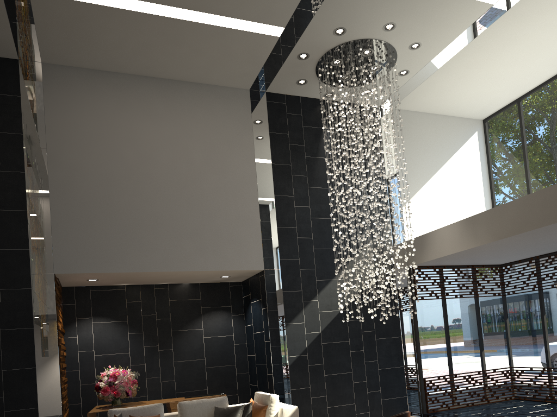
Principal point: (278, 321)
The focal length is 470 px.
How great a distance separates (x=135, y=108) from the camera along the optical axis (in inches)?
289

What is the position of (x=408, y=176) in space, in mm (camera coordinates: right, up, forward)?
(2546, 2824, 9165)

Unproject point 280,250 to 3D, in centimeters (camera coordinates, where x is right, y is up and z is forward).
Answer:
(3, 121, 804)

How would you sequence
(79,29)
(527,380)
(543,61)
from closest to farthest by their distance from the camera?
(79,29) < (543,61) < (527,380)

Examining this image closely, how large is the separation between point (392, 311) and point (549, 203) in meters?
3.28

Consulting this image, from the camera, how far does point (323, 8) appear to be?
626 cm

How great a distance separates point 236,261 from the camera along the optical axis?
7.74 m

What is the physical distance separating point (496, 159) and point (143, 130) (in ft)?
23.2

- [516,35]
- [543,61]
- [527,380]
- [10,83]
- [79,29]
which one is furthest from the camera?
[527,380]

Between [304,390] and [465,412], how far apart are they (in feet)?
10.0

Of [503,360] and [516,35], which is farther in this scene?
[503,360]

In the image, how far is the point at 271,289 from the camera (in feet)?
26.0

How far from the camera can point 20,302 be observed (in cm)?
654

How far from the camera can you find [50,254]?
673 centimetres

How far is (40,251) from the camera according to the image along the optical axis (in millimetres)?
6679

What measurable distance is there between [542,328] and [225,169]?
662 centimetres

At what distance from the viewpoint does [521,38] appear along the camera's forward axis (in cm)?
725

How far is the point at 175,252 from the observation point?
7383 millimetres

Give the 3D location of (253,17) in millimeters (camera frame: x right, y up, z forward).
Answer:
(-340, 4089, 6311)

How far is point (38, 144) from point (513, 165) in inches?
338

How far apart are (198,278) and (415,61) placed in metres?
5.08

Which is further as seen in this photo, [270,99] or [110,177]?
[270,99]
